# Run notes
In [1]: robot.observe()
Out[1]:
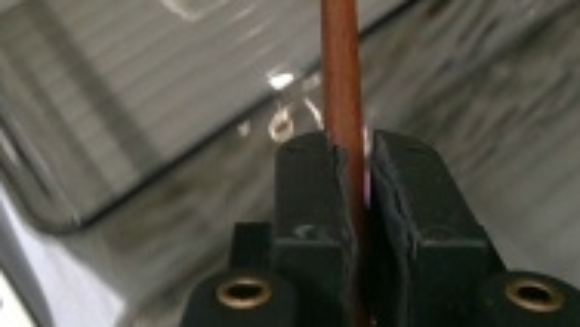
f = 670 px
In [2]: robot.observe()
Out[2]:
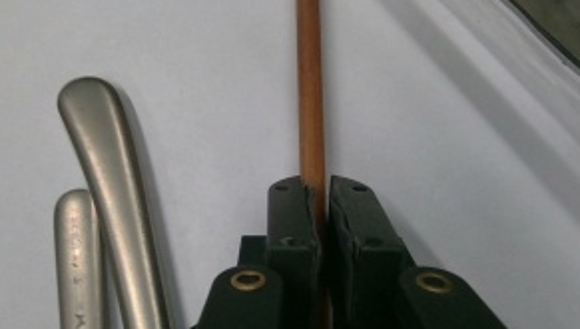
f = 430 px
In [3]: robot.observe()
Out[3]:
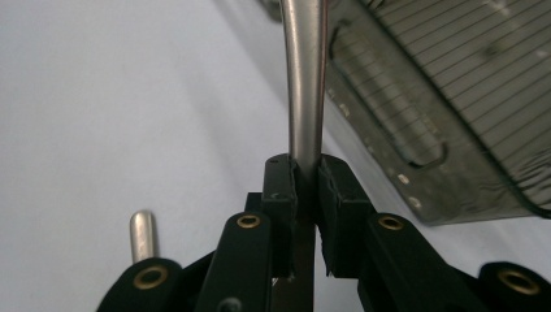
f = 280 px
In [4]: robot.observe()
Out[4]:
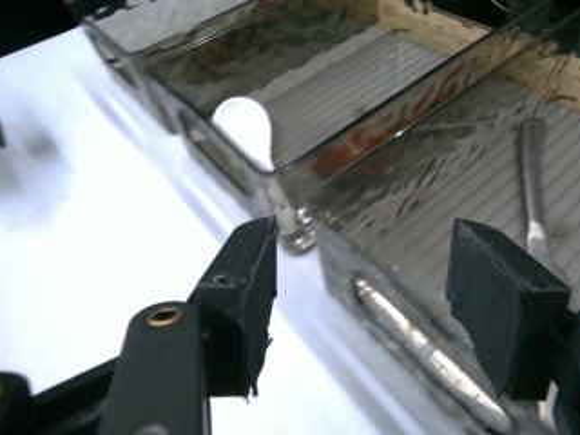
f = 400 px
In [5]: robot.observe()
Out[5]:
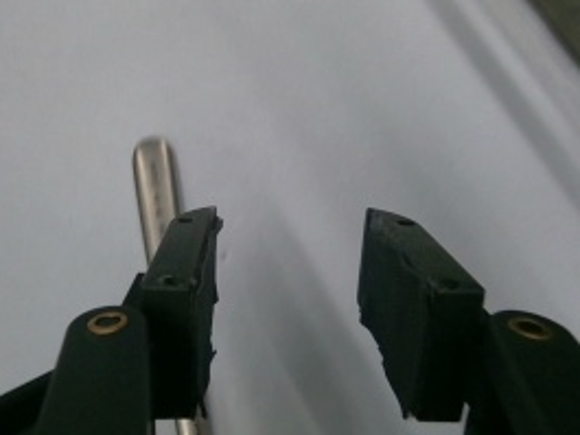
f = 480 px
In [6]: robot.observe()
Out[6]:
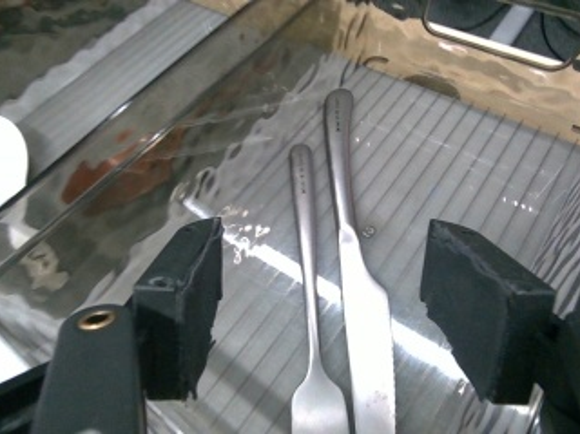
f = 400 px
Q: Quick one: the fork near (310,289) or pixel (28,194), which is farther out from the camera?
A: The fork near (310,289), it's more distant.
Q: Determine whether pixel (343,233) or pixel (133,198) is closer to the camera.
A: Pixel (133,198) is closer to the camera.
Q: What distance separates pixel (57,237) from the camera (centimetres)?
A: 14.1 cm.
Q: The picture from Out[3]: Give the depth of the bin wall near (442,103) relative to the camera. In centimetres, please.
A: Looks like 10.7 cm.
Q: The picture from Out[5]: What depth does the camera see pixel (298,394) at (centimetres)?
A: Pixel (298,394) sits about 13.8 cm away.
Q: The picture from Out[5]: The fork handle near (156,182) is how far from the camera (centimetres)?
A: Approximately 14.8 cm.
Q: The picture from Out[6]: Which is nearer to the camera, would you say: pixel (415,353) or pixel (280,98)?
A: It looks like pixel (415,353) is nearer.
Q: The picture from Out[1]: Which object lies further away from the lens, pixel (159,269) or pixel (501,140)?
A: Pixel (501,140) is deeper.
